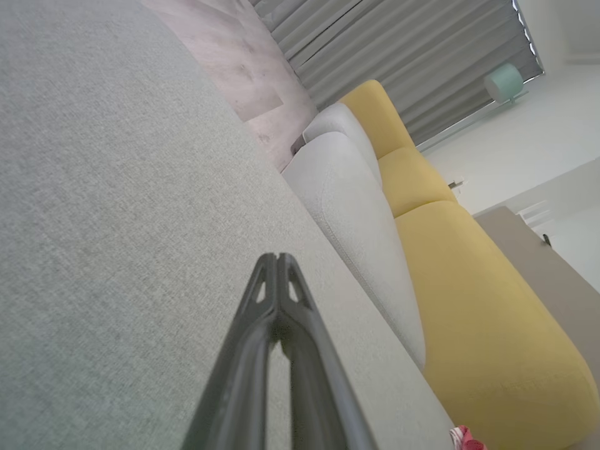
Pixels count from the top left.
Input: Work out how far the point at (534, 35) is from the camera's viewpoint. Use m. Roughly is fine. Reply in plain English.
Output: Roughly 2.9 m from the viewpoint.
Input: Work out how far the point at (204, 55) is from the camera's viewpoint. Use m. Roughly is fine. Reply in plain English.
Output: Roughly 1.4 m from the viewpoint.
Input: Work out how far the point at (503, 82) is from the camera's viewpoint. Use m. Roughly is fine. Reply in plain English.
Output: Roughly 2.7 m from the viewpoint.
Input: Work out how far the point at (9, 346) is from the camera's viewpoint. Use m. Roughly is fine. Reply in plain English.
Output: Roughly 0.1 m from the viewpoint.
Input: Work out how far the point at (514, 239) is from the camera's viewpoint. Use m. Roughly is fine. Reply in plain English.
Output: Roughly 1.5 m from the viewpoint.
